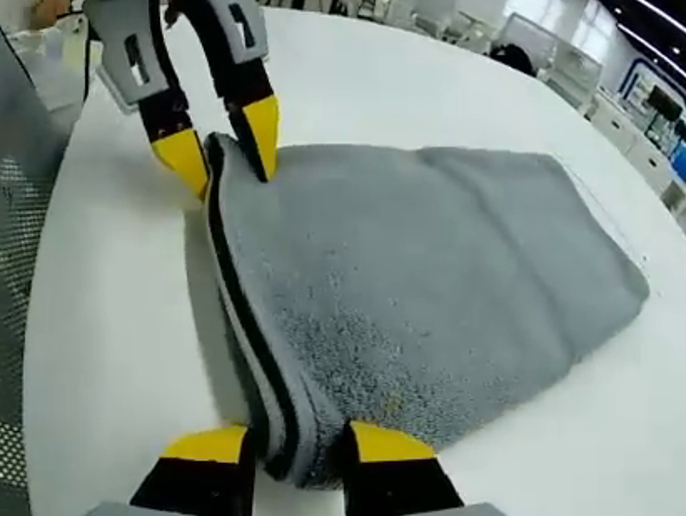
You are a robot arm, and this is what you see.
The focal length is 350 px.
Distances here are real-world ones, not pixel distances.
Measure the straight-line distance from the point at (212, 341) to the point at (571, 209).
Approx. 31.4 centimeters

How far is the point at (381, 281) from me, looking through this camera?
Approx. 17.2 centimeters

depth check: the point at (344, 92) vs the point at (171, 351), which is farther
The point at (344, 92)

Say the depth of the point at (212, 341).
Approx. 13.8 centimeters

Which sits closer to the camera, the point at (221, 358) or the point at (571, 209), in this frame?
The point at (221, 358)

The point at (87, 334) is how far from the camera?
Approx. 11.9 centimeters

